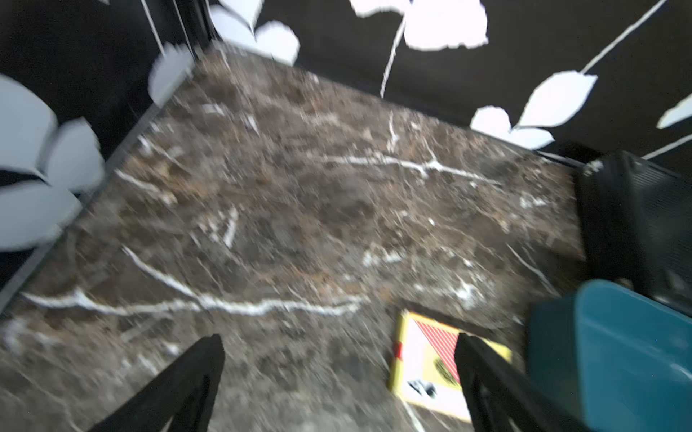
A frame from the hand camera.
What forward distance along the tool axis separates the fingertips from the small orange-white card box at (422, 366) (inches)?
Around 3in to go.
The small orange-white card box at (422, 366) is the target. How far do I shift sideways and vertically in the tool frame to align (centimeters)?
Move the gripper 7cm to the right and 12cm down.
